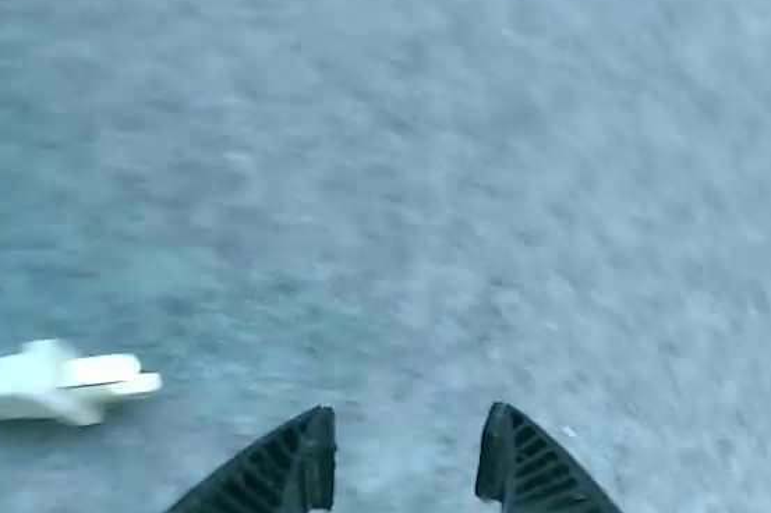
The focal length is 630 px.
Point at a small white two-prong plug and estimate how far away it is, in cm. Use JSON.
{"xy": [41, 382], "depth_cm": 13.7}
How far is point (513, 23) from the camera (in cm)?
15.7
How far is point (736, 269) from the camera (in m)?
0.170
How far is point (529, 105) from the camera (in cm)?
15.8
